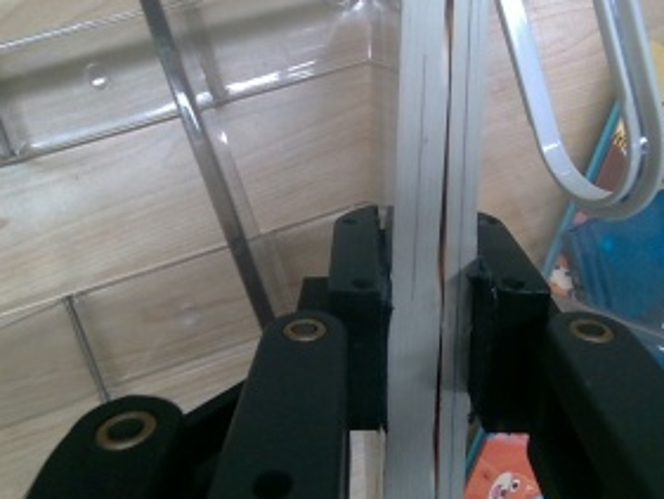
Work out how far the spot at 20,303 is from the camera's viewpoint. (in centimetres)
Roughly 21.0 cm.
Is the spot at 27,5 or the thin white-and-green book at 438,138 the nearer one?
The thin white-and-green book at 438,138.
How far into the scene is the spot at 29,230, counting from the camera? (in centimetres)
Roughly 20.8 cm.
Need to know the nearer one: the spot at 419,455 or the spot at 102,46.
The spot at 419,455.
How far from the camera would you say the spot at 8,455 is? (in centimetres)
Roughly 21.5 cm.
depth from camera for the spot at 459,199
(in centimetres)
Roughly 8.9 cm.
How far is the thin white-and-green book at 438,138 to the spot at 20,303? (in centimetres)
Roughly 19.1 cm.
